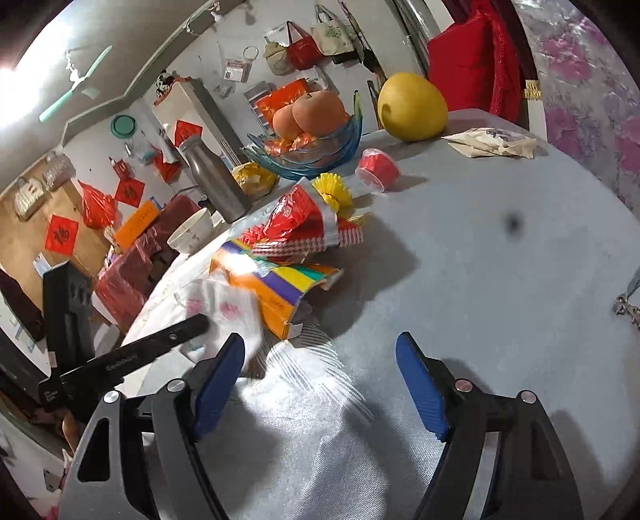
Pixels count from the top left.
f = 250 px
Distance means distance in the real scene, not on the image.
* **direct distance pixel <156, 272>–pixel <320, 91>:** 162.1 cm
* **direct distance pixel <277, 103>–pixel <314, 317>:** 207.9 cm
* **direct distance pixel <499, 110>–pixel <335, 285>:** 71.8 cm
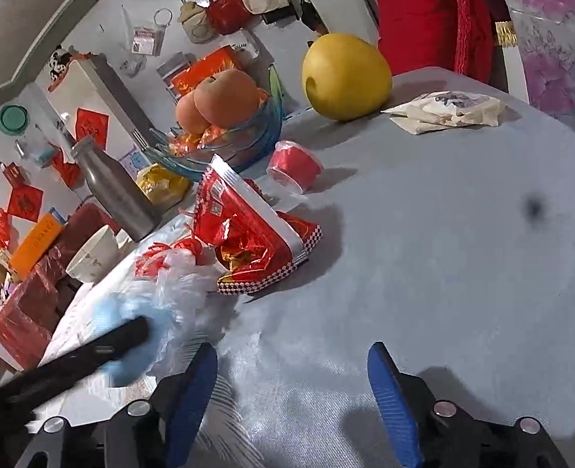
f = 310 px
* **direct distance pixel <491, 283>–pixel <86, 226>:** 199.7 cm
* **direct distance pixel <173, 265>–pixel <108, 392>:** 13.7 cm
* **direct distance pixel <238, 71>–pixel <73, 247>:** 164.9 cm
